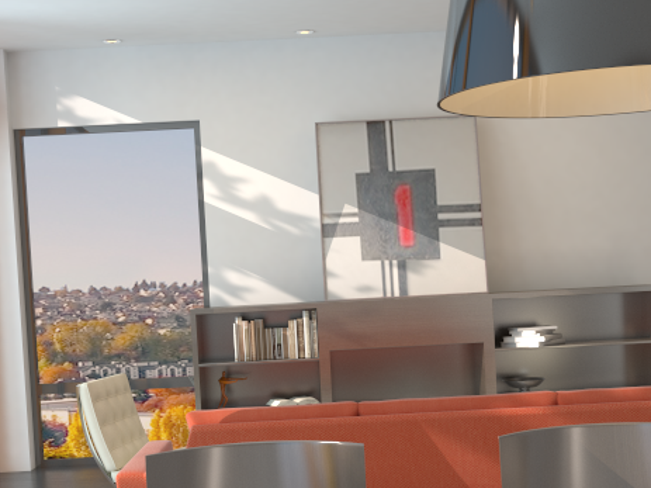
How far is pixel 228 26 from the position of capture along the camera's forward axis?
29.5ft

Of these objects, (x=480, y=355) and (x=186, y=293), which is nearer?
(x=480, y=355)

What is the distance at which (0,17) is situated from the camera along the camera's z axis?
8.34 metres

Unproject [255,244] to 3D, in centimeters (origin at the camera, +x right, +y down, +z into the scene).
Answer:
(-53, 0, 952)

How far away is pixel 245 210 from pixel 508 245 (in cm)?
202

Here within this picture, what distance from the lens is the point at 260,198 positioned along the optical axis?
9.52m

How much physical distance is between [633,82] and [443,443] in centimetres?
258

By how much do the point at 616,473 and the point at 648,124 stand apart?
719 centimetres

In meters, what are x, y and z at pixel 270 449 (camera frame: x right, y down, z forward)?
(-0.12, 0.46, 2.79)

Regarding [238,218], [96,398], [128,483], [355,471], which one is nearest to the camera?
[355,471]

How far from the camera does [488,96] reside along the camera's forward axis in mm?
2263

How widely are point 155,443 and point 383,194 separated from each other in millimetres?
4182

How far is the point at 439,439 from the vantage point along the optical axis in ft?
15.3

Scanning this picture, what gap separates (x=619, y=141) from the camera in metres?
9.59

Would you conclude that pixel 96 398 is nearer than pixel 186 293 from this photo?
Yes

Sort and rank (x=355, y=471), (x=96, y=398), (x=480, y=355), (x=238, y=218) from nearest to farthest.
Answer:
(x=355, y=471) → (x=96, y=398) → (x=480, y=355) → (x=238, y=218)

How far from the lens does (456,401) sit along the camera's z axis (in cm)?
474

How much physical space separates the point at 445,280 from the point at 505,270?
62 centimetres

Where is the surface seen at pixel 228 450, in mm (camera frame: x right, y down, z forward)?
(-218, 464, 2777)

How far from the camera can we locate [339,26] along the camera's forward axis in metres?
9.18

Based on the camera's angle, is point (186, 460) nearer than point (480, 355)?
Yes

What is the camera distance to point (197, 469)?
2741 millimetres

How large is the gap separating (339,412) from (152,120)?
17.2 feet
